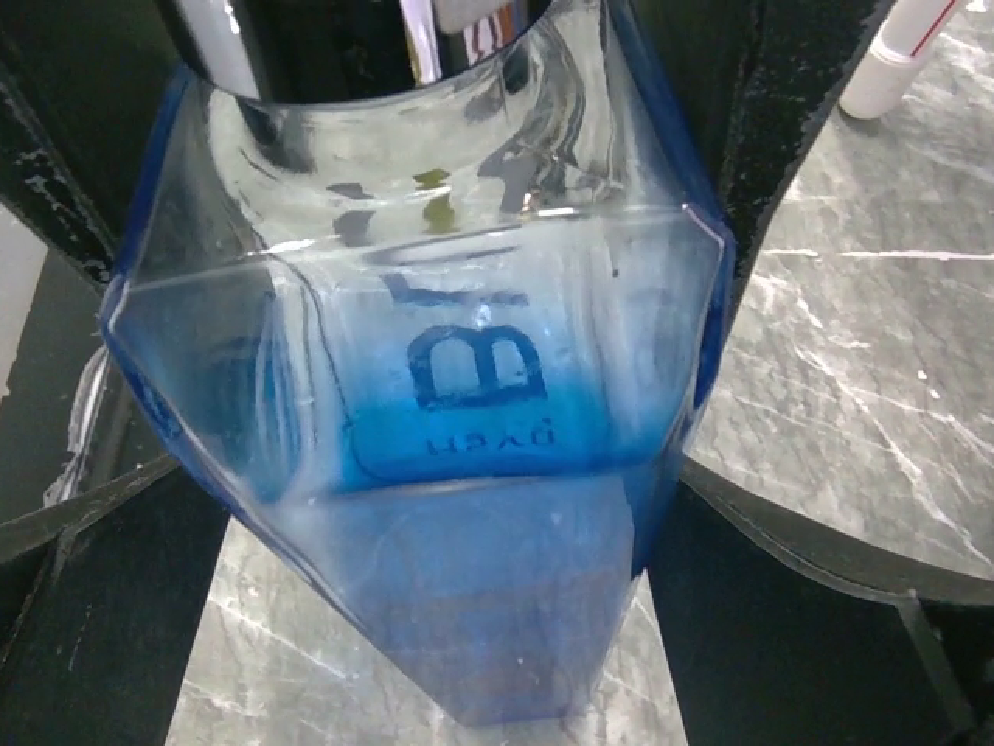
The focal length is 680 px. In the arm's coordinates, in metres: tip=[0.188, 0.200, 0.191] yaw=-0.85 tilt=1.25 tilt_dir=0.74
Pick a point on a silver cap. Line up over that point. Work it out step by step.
Silver cap: at (280, 50)
Going straight down, the gripper lands at: (428, 454)
Gap right in the image ≈ -0.001 m
Gap up in the image ≈ 0.009 m
Image right, in the arm's axes = (cos(yaw), sin(yaw)) = (cos(-0.85), sin(-0.85)) = (0.660, -0.751)
Image up, in the arm's axes = (-sin(yaw), cos(yaw)) = (0.751, 0.660)
Move = gap right × image right + gap up × image up = -0.001 × (0.660, -0.751) + 0.009 × (0.751, 0.660) = (0.006, 0.007) m
Target = tip + move = (0.188, 0.200) + (0.006, 0.007) = (0.194, 0.207) m
Length of the move = √(0.006² + 0.007²) = 0.009 m
Lined up before the move (within 0.02 m)? 0.009 < 0.02, so yes
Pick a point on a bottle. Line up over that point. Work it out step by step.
Bottle: at (412, 317)
Going straight down, the gripper lands at: (428, 454)
Gap right in the image ≈ 0.008 m (measured in the arm's xy plane; from this camera angle, the point appears left of the landing spot)
Gap up in the image ≈ -0.009 m (measured in the arm's xy plane; from this camera angle, the point appears above the landing spot)
Image right, in the arm's axes = (cos(yaw), sin(yaw)) = (cos(-0.85), sin(-0.85)) = (0.660, -0.751)
Image up, in the arm's axes = (-sin(yaw), cos(yaw)) = (0.751, 0.660)
Move = gap right × image right + gap up × image up = 0.008 × (0.660, -0.751) + (-0.009) × (0.751, 0.660) = (-0.001, -0.012) m
Target = tip + move = (0.188, 0.200) + (-0.001, -0.012) = (0.187, 0.188) m
Length of the move = √((-0.001)² + (-0.012)²) = 0.012 m
Lined up before the move (within 0.02 m)? 0.012 < 0.02, so yes
